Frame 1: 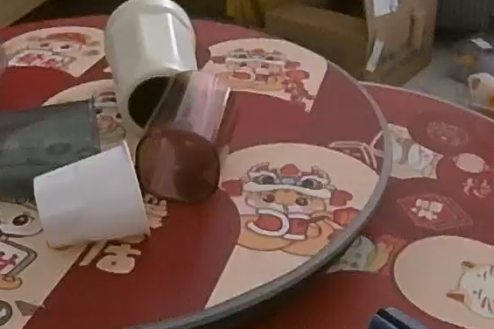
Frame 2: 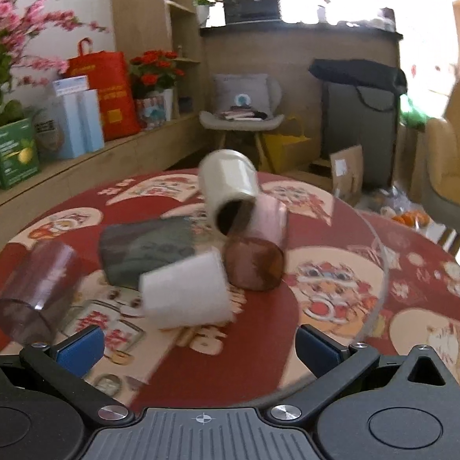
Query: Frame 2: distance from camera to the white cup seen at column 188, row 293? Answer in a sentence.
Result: It's roughly 0.22 metres from the lens.
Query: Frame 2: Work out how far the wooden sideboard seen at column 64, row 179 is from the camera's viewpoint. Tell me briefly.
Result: Around 0.86 metres.
